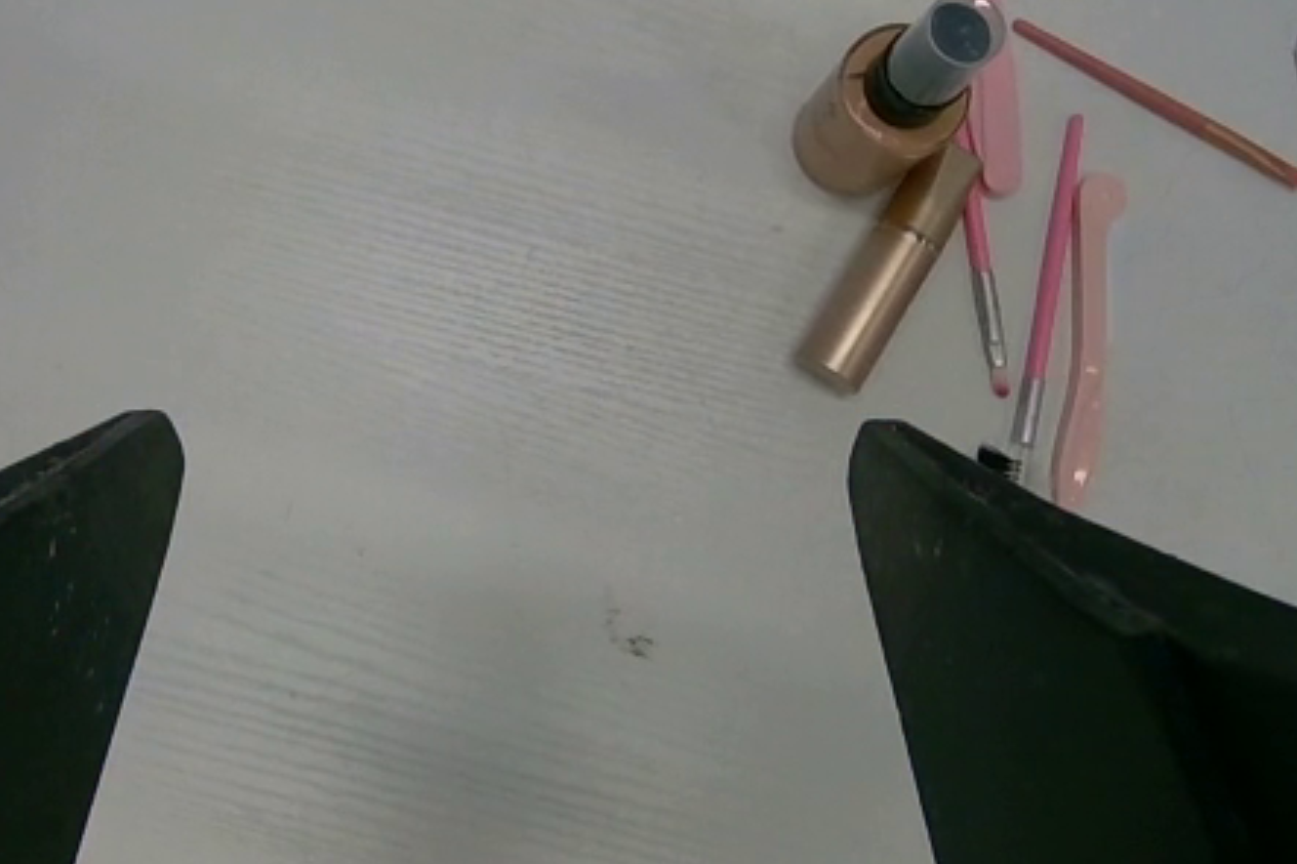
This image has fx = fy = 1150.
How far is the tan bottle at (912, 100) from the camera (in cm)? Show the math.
Physical span ~ 3.4 cm
Edges: (852, 51), (952, 133)
Span in the image = sqrt((952 - 852)**2 + (133 - 51)**2) = 129 px
Distance from the camera = focal length * physical span / span in the image = 1150 * 3.4 / 129 = 30.3 cm
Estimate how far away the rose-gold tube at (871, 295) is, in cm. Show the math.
Physical span ~ 7.9 cm
Edges: (823, 379), (957, 148)
Span in the image = sqrt((957 - 823)**2 + (379 - 148)**2) = 267 px
Distance from the camera = focal length * physical span / span in the image = 1150 * 7.9 / 267 = 34.0 cm
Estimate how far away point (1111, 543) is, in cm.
9.9
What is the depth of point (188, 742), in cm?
32.0
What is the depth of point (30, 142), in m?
0.34
